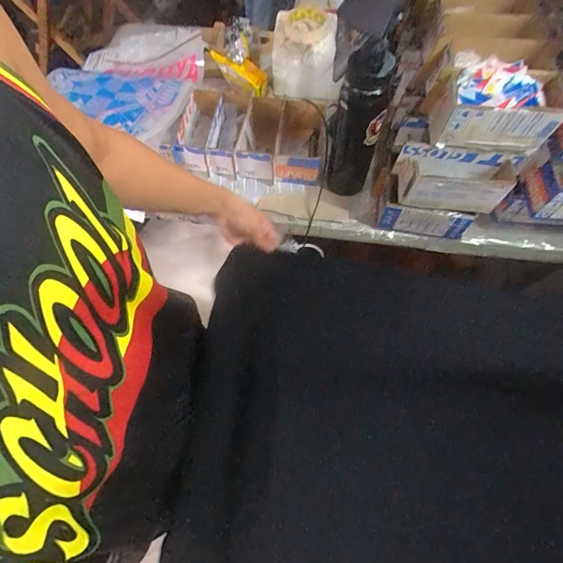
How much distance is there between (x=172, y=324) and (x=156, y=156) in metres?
0.240

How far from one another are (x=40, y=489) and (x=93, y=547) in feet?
0.281

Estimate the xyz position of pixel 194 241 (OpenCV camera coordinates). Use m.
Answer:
(-0.283, -0.131, 1.100)

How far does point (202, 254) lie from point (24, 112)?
0.924 meters

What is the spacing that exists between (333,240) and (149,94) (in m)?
0.492

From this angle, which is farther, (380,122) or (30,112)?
(380,122)

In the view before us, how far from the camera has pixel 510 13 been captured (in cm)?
55.8

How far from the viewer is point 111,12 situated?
2.056 meters

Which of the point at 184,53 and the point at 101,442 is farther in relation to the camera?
the point at 184,53

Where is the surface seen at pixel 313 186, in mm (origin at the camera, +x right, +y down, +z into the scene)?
(65, -193, 688)

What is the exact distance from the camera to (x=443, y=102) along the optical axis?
525mm

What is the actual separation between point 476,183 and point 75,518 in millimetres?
599

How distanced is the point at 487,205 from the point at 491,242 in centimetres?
13.6

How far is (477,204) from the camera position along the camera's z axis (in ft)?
1.803

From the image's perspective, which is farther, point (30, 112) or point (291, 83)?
point (291, 83)

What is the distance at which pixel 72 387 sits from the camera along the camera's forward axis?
20.8 centimetres

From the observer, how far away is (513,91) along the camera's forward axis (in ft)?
1.615

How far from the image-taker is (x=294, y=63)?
0.728 meters

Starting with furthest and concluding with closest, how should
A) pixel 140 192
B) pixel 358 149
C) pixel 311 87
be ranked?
1. pixel 311 87
2. pixel 358 149
3. pixel 140 192

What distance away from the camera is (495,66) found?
1.559 ft

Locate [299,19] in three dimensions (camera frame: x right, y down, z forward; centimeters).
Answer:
(4.1, -60.4, 77.9)

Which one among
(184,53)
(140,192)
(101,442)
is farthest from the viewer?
(184,53)

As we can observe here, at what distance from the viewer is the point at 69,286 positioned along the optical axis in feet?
0.639
